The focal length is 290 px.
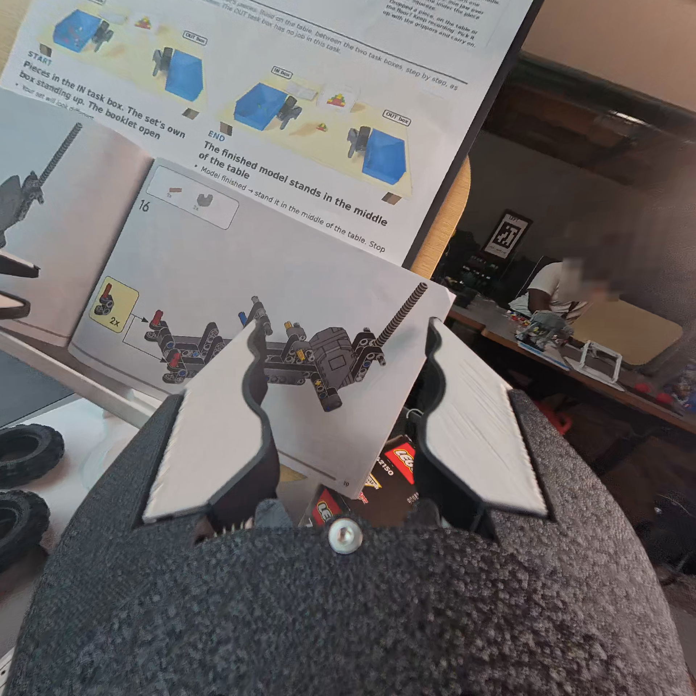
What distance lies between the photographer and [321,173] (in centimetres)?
16.8

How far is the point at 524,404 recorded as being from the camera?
8.5cm

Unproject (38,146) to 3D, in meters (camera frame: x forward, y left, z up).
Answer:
(0.179, 0.190, 0.124)

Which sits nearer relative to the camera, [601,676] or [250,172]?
[601,676]

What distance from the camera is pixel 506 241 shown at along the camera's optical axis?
2.075m

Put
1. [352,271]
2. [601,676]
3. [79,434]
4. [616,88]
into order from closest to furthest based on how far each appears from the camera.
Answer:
[601,676] < [352,271] < [79,434] < [616,88]

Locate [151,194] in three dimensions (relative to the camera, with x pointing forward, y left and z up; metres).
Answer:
(0.174, 0.117, 0.091)

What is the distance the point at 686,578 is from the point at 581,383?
813 millimetres

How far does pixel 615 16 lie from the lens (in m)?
2.102

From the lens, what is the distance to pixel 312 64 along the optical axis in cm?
17.1

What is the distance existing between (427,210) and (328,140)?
0.070 metres

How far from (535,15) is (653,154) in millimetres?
4022

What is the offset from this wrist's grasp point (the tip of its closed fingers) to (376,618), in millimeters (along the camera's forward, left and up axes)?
(-110, -4, -54)

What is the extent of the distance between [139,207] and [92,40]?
0.111 m

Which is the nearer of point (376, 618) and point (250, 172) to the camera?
point (376, 618)

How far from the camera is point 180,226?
0.569 ft

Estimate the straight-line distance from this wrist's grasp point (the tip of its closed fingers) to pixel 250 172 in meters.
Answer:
0.108

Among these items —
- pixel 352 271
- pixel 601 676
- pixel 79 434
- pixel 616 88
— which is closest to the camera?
pixel 601 676

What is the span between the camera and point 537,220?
9.524 feet

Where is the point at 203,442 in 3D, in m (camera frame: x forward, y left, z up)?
(0.073, 0.036, -0.024)

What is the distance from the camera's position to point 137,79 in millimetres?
178

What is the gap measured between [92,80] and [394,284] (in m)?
0.225

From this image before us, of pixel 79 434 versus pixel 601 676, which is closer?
pixel 601 676

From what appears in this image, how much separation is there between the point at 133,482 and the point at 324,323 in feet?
0.380

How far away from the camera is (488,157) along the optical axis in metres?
2.879

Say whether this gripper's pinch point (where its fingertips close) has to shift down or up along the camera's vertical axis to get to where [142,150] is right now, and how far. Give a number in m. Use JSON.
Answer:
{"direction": "up", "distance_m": 0.103}

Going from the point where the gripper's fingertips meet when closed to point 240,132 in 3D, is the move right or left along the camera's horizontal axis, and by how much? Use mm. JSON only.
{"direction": "left", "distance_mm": 64}
